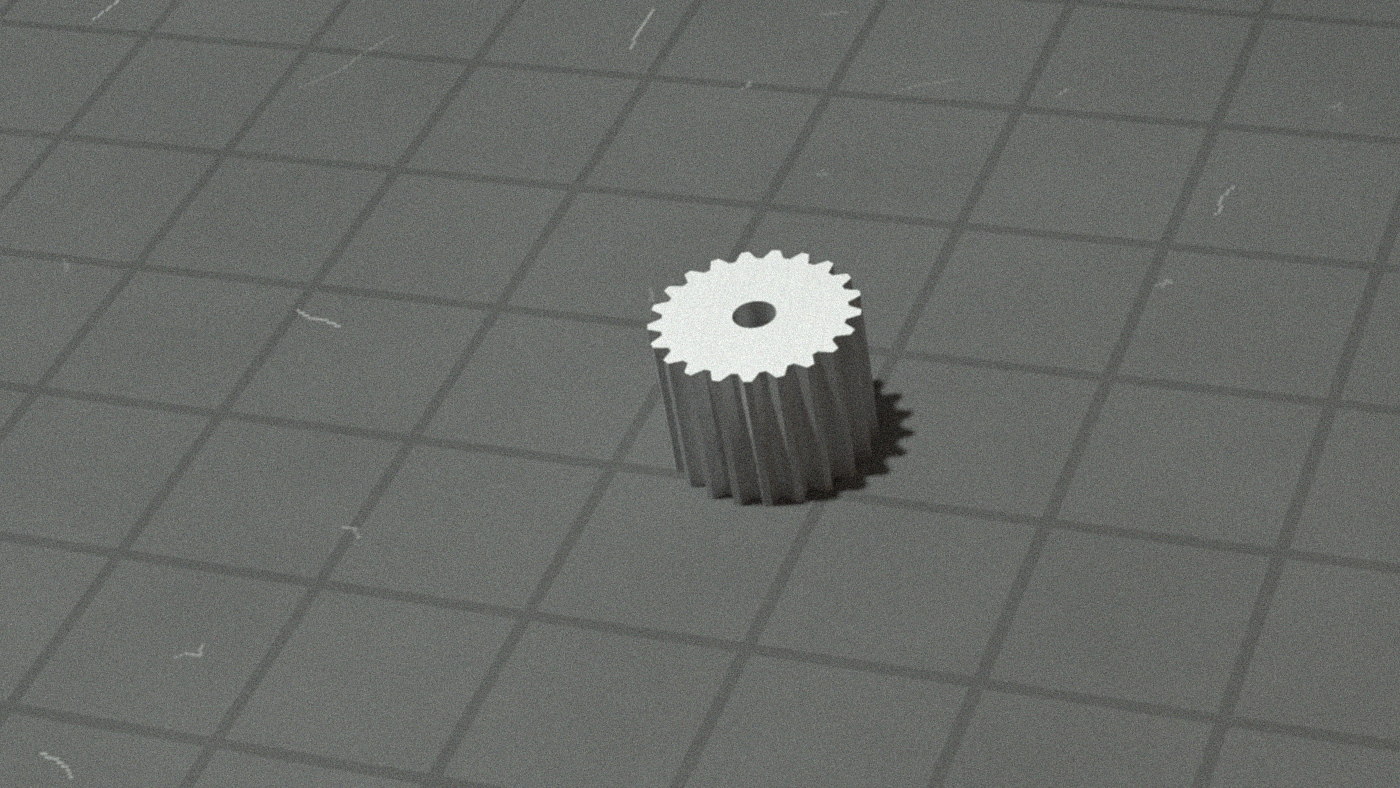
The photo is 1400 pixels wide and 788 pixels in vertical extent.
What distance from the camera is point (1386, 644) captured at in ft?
1.329

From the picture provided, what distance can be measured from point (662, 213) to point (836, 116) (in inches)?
1.34

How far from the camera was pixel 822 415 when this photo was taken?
43.8 cm

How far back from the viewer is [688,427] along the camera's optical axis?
442mm

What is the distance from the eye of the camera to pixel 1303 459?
43.4 centimetres

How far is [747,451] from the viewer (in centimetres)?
43.9

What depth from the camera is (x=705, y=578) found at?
0.433m

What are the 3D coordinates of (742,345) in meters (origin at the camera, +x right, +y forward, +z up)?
(0.006, 0.435, 0.006)

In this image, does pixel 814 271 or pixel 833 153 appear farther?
pixel 833 153

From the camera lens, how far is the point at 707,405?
43.6 cm

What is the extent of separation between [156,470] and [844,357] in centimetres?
10.2

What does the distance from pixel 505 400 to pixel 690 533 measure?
43 millimetres

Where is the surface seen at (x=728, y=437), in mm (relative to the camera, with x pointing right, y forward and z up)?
(4, 436, -6)

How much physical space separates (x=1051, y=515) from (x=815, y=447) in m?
0.032

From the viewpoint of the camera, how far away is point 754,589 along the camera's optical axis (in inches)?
16.92

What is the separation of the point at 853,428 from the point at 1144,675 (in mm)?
58

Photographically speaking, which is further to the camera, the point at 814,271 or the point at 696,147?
the point at 696,147

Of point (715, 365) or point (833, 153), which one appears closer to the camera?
point (715, 365)

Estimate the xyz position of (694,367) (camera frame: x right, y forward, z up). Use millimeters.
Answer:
(-1, 433, 3)

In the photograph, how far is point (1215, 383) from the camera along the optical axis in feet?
1.474

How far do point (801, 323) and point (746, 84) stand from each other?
96mm
